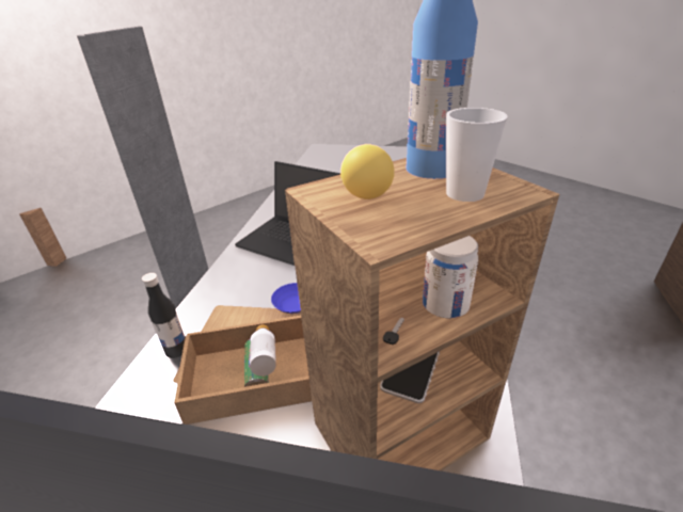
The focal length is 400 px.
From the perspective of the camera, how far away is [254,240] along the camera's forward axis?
1.444m

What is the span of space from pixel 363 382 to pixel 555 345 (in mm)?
1887

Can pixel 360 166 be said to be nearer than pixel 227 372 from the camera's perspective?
Yes

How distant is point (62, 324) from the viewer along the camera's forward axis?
2.325 meters

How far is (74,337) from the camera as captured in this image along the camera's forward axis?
223.4cm

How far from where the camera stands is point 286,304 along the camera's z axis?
115.5 cm

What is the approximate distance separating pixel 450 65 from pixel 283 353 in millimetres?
752

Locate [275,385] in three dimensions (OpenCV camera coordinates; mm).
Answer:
(-136, 268, 836)

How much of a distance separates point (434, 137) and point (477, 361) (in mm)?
418

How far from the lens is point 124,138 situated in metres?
1.754

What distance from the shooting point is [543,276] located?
99.17 inches

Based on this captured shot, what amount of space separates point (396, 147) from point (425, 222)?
6.132 ft

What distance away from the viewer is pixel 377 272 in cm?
40.5

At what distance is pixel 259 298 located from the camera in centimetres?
119.3

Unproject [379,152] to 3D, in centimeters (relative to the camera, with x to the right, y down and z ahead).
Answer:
(4.5, -12.3, 48.0)

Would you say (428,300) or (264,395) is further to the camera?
(264,395)
